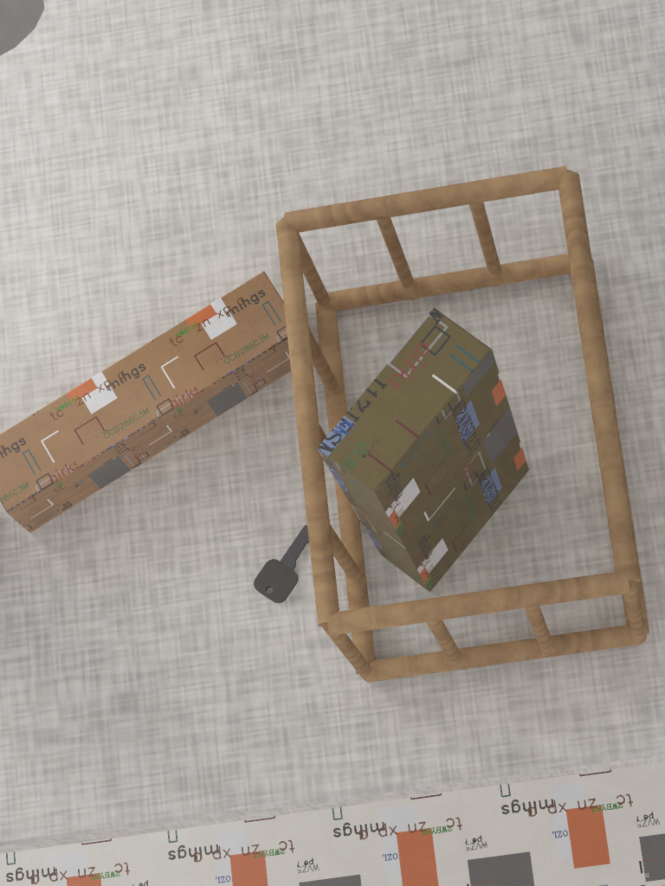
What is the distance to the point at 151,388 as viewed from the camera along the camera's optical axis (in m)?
1.28

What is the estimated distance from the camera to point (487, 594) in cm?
112.6

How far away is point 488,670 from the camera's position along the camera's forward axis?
4.100ft

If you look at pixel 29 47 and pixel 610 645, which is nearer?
pixel 610 645

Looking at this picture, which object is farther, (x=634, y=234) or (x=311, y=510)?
(x=634, y=234)

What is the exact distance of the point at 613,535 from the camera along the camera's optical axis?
1.13 metres

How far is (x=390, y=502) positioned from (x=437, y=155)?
1.016ft

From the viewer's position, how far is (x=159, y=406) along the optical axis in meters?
1.28

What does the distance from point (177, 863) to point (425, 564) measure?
100.9 centimetres

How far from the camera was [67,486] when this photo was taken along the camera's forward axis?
4.229 ft

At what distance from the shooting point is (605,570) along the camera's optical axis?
1255 millimetres

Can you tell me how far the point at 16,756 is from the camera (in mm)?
1280

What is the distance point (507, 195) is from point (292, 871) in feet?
3.58

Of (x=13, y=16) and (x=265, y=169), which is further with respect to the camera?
(x=265, y=169)

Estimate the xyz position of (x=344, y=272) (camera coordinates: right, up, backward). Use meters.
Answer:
(0.007, 0.099, -1.332)

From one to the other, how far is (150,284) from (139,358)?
78 millimetres

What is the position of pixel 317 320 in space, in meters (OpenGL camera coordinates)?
(-0.009, 0.070, -1.315)
